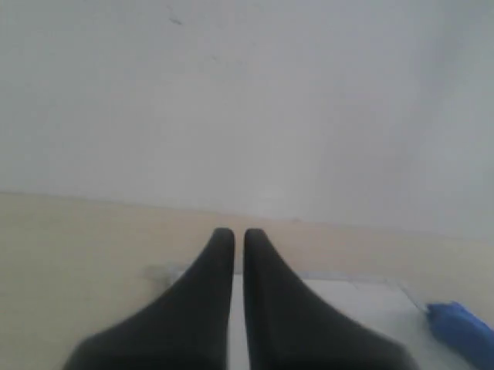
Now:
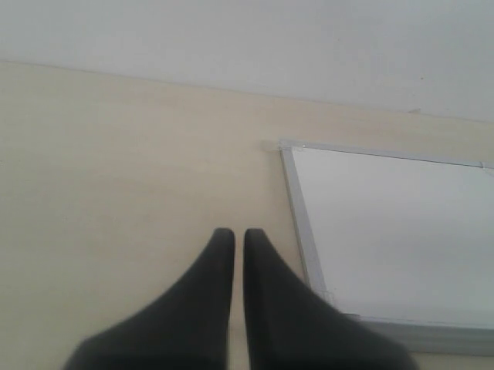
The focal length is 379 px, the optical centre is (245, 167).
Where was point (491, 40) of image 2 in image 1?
[350, 169]
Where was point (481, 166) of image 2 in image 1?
[351, 283]
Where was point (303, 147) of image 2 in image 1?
hidden
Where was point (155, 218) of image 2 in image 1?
out of view
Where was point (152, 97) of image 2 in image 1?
[34, 226]
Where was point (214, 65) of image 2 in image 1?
[106, 190]
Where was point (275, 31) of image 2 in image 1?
[167, 160]
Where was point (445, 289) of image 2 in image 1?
out of view
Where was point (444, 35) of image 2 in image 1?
[313, 165]
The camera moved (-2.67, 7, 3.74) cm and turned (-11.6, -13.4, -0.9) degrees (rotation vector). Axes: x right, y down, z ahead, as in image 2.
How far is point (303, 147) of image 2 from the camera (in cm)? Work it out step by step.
Same point in image 1: hidden, so can't triangulate
Estimated depth ~ 53.0 cm
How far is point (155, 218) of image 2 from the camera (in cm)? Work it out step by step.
Same point in image 1: out of view, so can't triangulate
Estimated depth ~ 38.2 cm
